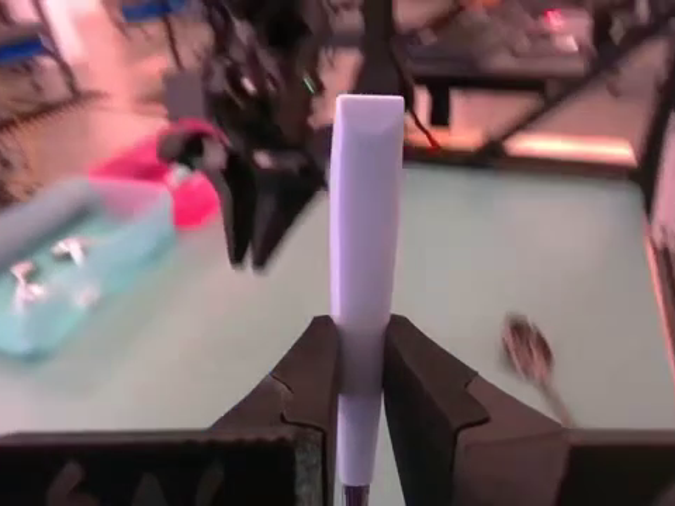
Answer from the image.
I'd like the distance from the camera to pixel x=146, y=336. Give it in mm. 452 millimeters
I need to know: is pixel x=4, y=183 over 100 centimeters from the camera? yes
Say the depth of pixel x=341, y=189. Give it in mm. 93 millimeters
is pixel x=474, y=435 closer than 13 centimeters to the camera yes
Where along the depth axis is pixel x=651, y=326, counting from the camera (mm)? 434 millimeters
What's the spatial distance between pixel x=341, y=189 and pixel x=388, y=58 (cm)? 57 centimeters
